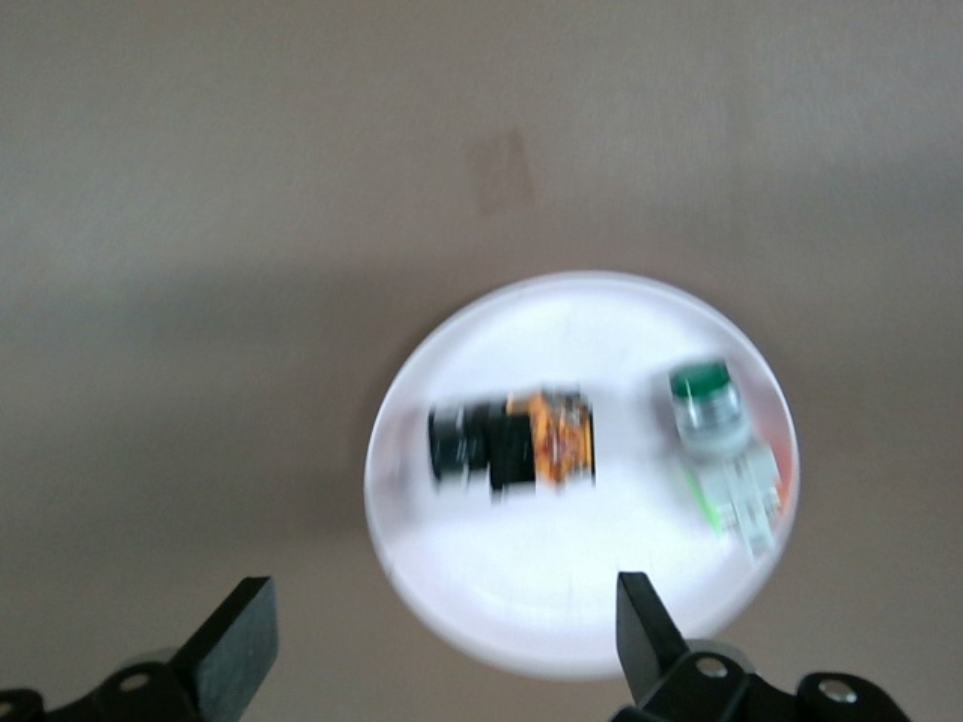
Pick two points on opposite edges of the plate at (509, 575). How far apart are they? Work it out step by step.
Actual size ≈ 18.5 cm
Edge pixels: (379, 554), (782, 391)
Size in pixels = sqrt((782 - 379)^2 + (554 - 391)^2) = 435 px
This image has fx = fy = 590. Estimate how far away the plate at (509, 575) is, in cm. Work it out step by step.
Depth = focal length * actual size / size in pixels = 590 * 18.5 / 435 = 25.1 cm
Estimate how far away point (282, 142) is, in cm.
22.9
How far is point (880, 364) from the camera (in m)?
0.252
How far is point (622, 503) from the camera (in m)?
0.266
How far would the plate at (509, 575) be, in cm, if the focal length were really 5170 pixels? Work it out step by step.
Depth = focal length * actual size / size in pixels = 5170 * 18.5 / 435 = 219.9 cm
